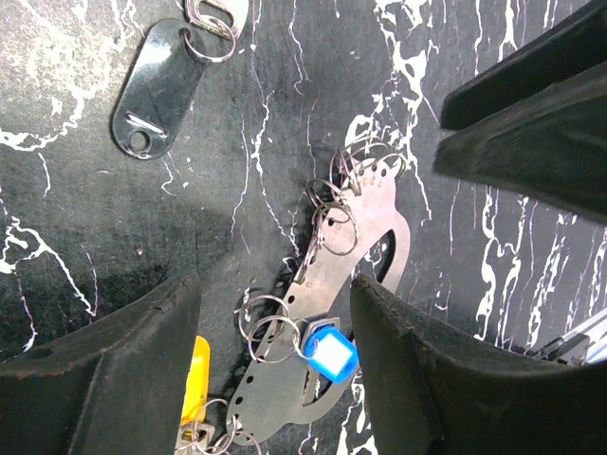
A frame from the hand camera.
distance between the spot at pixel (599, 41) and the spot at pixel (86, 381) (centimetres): 16.3
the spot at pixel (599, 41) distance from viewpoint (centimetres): 12.9
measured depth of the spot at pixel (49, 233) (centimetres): 12.5
